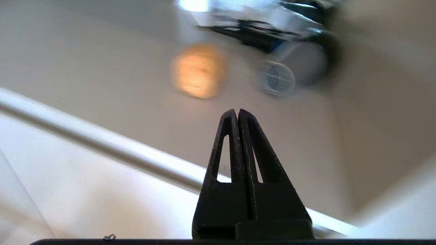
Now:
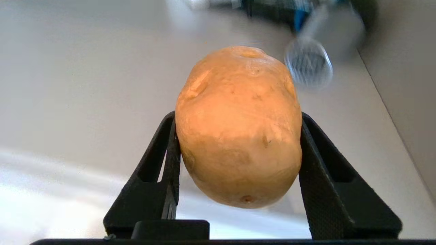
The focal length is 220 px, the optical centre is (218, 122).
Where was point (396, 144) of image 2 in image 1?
[334, 151]
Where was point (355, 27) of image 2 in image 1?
[319, 60]
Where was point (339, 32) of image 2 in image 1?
[304, 61]
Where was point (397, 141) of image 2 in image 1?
[336, 149]
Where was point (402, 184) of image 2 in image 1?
[330, 178]
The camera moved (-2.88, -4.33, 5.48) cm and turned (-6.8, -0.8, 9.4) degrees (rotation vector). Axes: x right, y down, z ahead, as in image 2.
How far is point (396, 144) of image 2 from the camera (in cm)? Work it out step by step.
In image 1: (334, 151)
Lens distortion: small
With the camera's turn undone = (334, 151) rotated by (6.8, 0.8, -9.4) degrees = (339, 105)
Disparity in x = 339 - 396 = -57 px
Pixels from centre = 339 - 218 = 121 px
Depth = (focal length * move right - pixels from centre * move ahead) / disparity = (220 * (-2.88) - 121 * 5.48) / (-57) = (-633.6 - 663.08) / (-57) = -1296.68 / (-57) = 22.7 cm
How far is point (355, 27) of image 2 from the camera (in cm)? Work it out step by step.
In image 1: (319, 60)
Lens distortion: small
With the camera's turn undone = (319, 60) rotated by (6.8, 0.8, -9.4) degrees = (313, 13)
Disparity in x = 313 - 355 = -42 px
Pixels from centre = 313 - 218 = 95 px
Depth = (focal length * move right - pixels from centre * move ahead) / disparity = (220 * (-2.88) - 95 * 5.48) / (-42) = (-633.6 - 520.6) / (-42) = -1154.2 / (-42) = 27.5 cm
